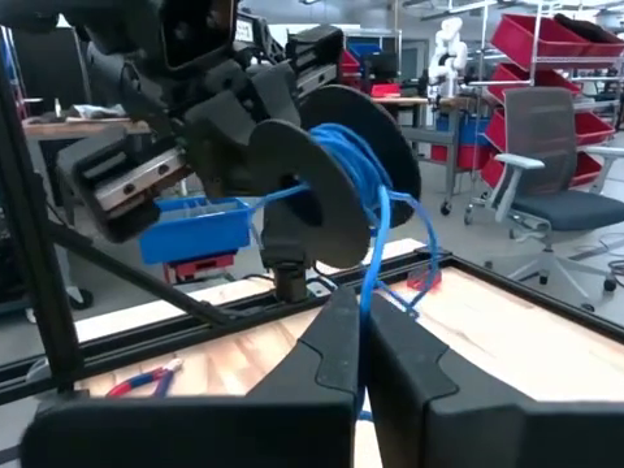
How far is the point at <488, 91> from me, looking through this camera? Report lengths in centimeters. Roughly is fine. Approximately 308 centimeters.
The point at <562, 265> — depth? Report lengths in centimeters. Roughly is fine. 242 centimeters or so.
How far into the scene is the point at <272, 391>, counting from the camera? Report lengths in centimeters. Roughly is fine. Close to 6 centimeters.
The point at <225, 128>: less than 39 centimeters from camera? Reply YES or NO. YES
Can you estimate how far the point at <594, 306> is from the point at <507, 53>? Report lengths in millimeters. Estimated: 1802 millimeters.
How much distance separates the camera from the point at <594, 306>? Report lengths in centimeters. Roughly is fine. It's about 209 centimeters away.
